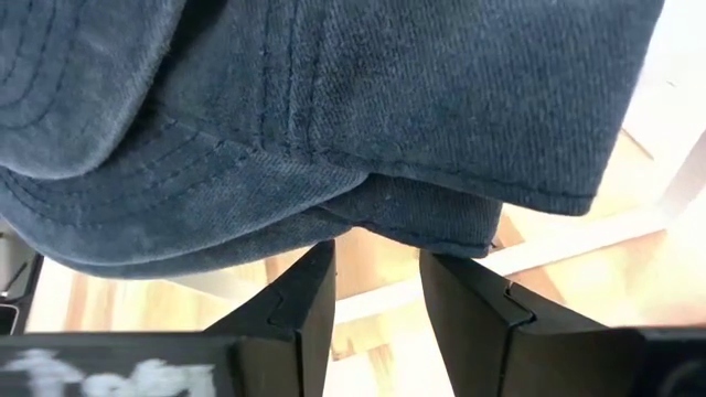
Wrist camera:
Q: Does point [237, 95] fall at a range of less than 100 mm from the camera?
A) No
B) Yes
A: B)
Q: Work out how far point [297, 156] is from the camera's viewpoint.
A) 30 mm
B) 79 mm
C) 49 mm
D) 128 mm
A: B)
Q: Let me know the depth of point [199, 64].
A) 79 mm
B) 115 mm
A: A)
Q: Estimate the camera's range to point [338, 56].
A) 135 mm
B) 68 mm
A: B)
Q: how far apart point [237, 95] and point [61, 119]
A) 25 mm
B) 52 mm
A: B)
